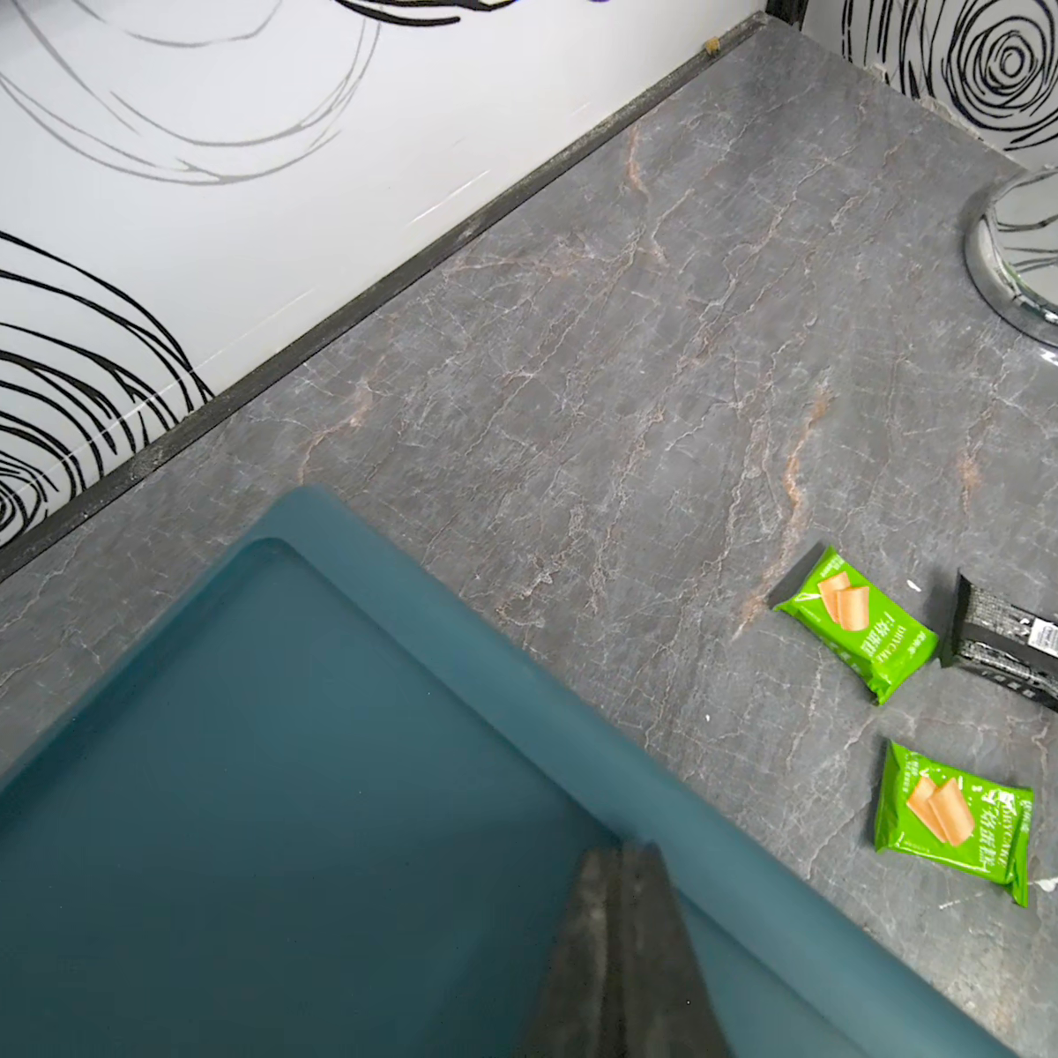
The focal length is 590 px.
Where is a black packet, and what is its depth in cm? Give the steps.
Location: (1002, 641)
Edge pixels: (1006, 686), (1035, 614)
Size in pixels = √((1035 - 1006)² + (686 - 614)²) = 78 px
True size ≈ 4.1 cm
Depth = focal length · true size / size in pixels = 590 · 4.1 / 78 = 31.0 cm
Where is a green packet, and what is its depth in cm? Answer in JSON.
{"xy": [972, 839], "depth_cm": 28.9}
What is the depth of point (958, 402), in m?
0.395
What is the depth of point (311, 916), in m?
0.098
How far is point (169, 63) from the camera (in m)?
0.302
